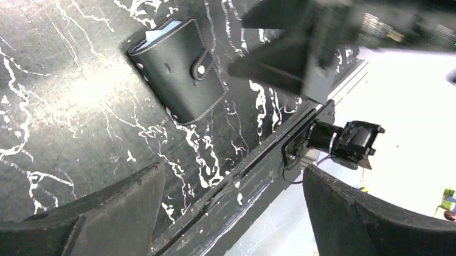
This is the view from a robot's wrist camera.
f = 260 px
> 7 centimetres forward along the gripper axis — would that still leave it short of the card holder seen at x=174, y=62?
Yep.
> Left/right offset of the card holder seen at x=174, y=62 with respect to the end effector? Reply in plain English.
Centering the tool tip on the card holder seen at x=174, y=62 calls for a sideways translation of 0.062 metres left.
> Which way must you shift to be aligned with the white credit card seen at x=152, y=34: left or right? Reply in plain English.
The white credit card seen at x=152, y=34 is positioned to the gripper's left.
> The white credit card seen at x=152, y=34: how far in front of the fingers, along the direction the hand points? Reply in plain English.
The fingertips would draw level with the white credit card seen at x=152, y=34 after a forward move of 0.172 metres.
